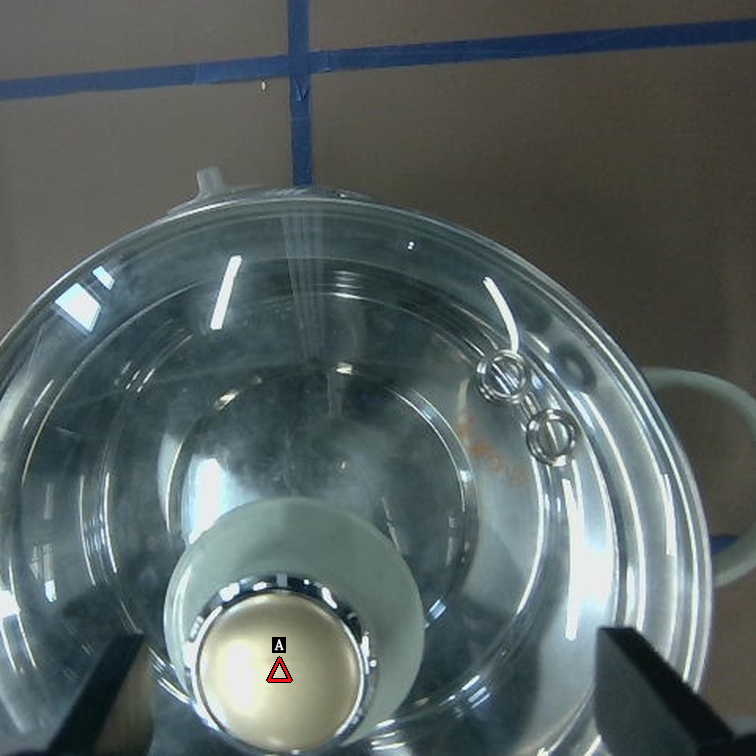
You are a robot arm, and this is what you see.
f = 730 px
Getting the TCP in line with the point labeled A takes two centimetres to the left and one centimetre down.
